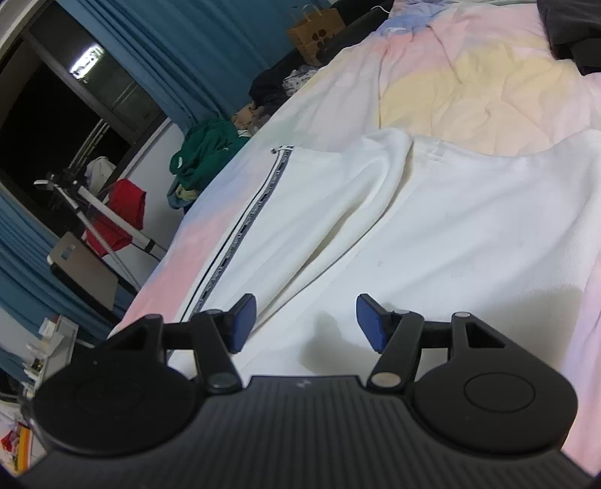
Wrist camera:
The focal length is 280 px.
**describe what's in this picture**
A black two-fingered gripper with blue tips is over a white garment lying on a pastel multicolored bedspread, with blue curtains, a dark window and piles of clothes in the background.

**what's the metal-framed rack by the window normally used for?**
Hanging laundry to dry

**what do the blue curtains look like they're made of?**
They look like they're made of woven fabric.

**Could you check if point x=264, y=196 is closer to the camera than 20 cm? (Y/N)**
N.

